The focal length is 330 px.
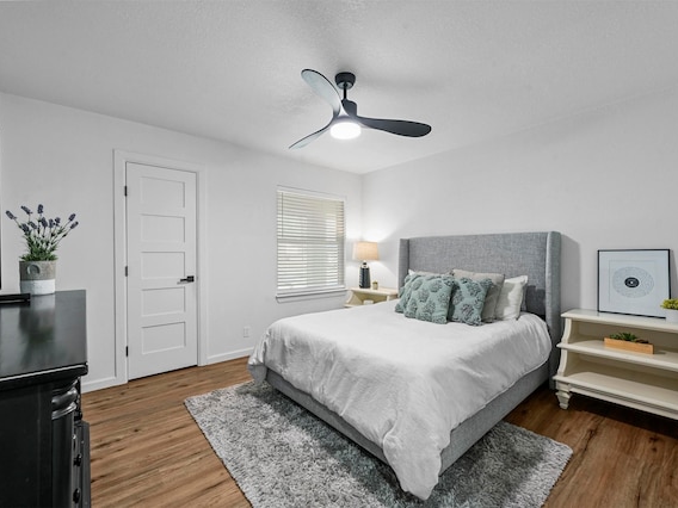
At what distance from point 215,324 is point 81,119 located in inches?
89.2

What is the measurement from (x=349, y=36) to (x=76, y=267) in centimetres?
284

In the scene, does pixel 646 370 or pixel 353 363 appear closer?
pixel 353 363

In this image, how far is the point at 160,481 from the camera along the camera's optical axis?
69.8 inches

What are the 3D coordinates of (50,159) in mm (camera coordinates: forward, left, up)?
(2708, 2392, 787)

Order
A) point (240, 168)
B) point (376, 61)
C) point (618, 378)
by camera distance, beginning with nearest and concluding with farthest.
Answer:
point (376, 61), point (618, 378), point (240, 168)

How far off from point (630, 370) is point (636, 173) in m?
1.59

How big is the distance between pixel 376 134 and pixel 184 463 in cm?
316

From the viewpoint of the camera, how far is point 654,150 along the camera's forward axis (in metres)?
2.55

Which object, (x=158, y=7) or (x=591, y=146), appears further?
(x=591, y=146)

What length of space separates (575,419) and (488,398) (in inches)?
39.9

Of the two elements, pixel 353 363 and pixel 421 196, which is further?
pixel 421 196

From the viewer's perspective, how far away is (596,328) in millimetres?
2816

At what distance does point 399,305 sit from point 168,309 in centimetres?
231

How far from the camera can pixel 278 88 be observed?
245 centimetres

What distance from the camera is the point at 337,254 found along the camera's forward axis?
191 inches

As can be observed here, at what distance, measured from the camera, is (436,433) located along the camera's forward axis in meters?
1.53

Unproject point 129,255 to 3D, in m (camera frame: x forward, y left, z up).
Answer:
(3.08, 1.98, -0.02)

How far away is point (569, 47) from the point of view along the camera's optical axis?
1.97 meters

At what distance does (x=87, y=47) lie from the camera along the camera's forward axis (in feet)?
6.42

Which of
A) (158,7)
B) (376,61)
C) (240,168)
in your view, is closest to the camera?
(158,7)

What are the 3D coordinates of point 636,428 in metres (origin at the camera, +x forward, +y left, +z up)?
(2.26, -2.07, -1.22)

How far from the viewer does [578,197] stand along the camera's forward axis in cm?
293
